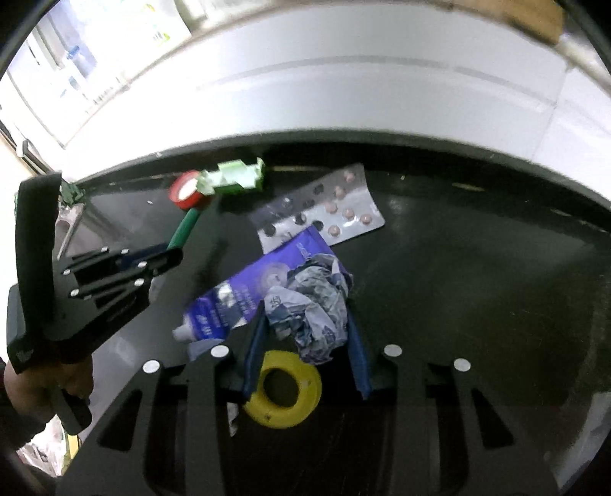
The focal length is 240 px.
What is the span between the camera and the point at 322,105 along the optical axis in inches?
6.84

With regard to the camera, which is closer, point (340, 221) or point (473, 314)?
point (473, 314)

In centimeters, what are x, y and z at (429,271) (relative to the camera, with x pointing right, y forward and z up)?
(9.8, 16.9, -1.7)

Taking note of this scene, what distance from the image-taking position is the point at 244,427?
14.4 centimetres

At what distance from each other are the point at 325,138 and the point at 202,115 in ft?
0.462

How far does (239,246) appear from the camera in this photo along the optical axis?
21.9 cm

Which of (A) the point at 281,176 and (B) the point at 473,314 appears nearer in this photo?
(B) the point at 473,314

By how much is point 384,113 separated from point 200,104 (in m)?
0.184

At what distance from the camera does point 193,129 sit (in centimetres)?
23.1

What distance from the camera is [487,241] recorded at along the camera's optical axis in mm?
164

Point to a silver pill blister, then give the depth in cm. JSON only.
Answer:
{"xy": [325, 210], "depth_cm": 20.4}

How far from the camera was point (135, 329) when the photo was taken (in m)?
0.207

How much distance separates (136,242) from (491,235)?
0.424m

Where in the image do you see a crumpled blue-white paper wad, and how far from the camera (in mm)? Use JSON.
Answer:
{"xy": [312, 306], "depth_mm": 103}

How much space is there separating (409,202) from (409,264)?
61 millimetres

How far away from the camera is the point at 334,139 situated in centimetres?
19.3

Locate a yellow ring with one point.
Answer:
[282, 390]

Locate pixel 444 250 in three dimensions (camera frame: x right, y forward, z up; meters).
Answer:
(0.115, 0.172, 0.000)

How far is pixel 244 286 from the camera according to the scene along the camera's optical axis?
0.181 m

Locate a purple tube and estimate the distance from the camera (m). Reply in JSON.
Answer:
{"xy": [244, 290], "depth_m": 0.180}
